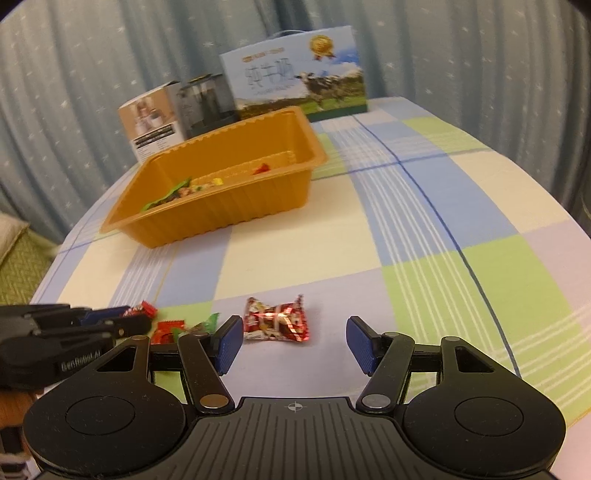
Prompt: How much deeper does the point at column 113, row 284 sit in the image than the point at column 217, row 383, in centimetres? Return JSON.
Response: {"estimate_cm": 22.5}

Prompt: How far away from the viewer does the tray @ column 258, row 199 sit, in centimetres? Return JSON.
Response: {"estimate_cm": 28.4}

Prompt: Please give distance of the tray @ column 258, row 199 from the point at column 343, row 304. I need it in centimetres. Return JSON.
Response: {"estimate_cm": 14.6}

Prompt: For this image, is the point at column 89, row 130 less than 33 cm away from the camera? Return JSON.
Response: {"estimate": false}

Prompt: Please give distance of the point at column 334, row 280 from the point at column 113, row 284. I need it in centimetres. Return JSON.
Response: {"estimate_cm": 26.9}

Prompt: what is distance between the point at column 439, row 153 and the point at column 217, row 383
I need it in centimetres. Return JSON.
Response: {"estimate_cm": 39.1}

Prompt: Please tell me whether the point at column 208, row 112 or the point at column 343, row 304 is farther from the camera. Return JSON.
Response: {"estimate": "point at column 208, row 112"}

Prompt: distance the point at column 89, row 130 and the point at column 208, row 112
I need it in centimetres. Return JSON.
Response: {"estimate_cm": 57.5}

